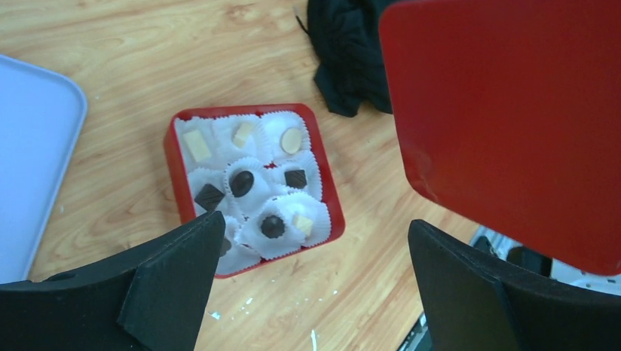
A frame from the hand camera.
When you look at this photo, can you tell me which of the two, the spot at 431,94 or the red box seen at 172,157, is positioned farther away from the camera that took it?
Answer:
the red box seen at 172,157
